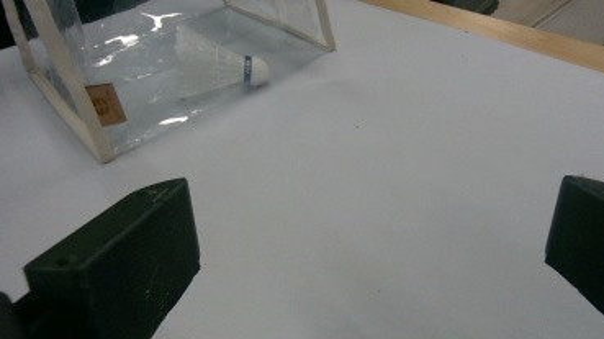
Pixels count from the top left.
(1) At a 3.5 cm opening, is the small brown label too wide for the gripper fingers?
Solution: nope
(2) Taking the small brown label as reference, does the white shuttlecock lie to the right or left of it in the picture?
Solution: right
